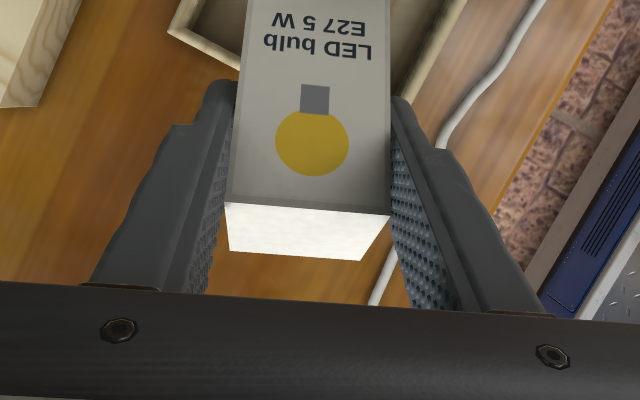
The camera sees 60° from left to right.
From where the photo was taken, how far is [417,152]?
15.9cm

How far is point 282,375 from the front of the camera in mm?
68

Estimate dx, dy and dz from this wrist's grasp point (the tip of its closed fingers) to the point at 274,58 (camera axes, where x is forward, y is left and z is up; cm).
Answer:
(-2.6, 1.0, 1.6)

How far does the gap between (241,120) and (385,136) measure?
0.045 m

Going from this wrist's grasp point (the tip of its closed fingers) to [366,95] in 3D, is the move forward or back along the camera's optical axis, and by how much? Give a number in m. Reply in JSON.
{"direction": "back", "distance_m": 0.027}

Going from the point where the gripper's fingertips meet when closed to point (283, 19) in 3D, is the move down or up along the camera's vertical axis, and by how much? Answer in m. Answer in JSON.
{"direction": "up", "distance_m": 0.031}

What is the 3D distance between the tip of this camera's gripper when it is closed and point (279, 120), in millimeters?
36

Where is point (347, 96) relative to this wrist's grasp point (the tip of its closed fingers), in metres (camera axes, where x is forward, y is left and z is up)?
(-0.028, -0.013, 0.003)

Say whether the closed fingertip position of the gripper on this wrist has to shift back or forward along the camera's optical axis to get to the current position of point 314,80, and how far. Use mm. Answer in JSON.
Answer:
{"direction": "back", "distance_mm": 27}

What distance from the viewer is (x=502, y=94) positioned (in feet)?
0.994

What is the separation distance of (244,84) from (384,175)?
0.053 metres

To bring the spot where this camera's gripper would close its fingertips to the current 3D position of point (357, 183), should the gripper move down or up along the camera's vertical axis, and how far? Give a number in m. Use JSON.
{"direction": "down", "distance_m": 0.025}

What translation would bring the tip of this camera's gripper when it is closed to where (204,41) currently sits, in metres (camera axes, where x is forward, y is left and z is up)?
(0.055, 0.050, 0.044)

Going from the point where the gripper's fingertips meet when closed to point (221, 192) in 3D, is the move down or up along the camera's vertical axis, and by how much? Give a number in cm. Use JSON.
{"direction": "down", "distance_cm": 2.8}

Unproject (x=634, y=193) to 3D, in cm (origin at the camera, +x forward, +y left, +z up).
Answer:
(89.3, -50.9, 1.1)

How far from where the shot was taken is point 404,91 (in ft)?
0.894

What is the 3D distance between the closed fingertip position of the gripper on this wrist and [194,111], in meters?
0.110

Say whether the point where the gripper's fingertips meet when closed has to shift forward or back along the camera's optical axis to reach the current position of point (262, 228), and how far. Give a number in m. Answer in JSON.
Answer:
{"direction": "back", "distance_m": 0.025}

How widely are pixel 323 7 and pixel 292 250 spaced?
0.086 m

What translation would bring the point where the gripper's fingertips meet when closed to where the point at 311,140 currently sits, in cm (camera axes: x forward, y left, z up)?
(-3.5, -0.2, -1.2)
